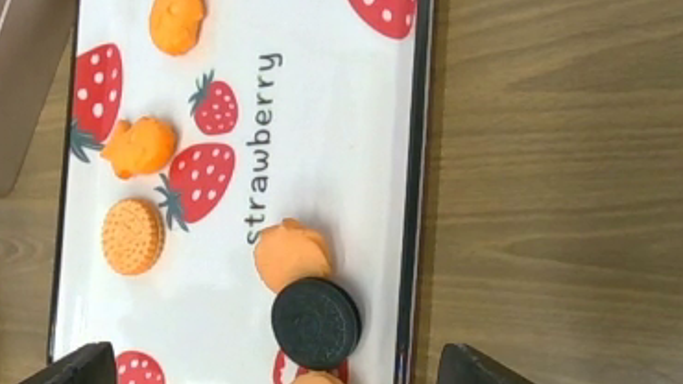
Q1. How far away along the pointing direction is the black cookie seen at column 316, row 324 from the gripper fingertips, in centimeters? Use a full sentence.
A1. Counting only the direction the gripper points, the black cookie seen at column 316, row 324 is ahead of the jaw tips by 11.1 centimeters.

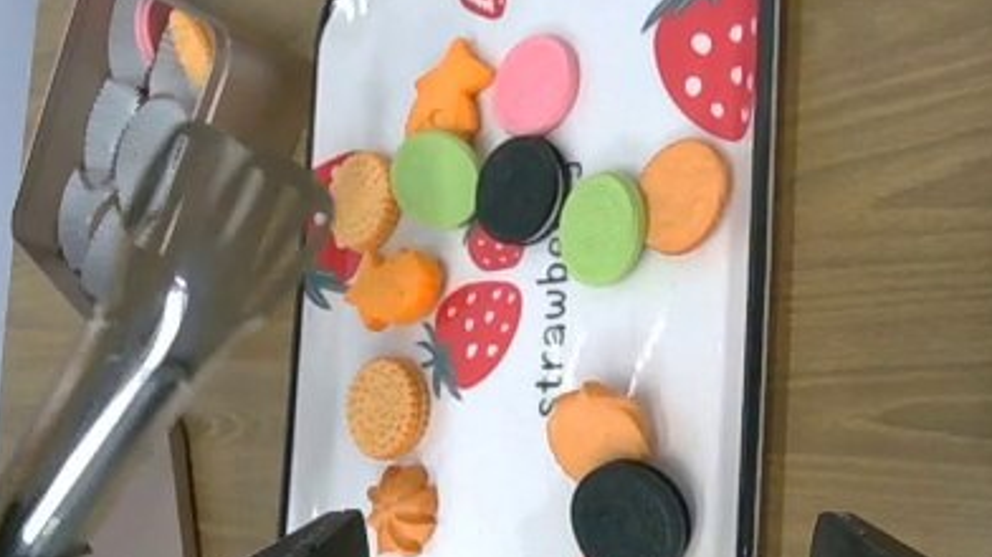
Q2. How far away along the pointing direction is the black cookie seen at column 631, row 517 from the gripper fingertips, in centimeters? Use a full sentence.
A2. Counting only the direction the gripper points, the black cookie seen at column 631, row 517 is ahead of the jaw tips by 10.5 centimeters.

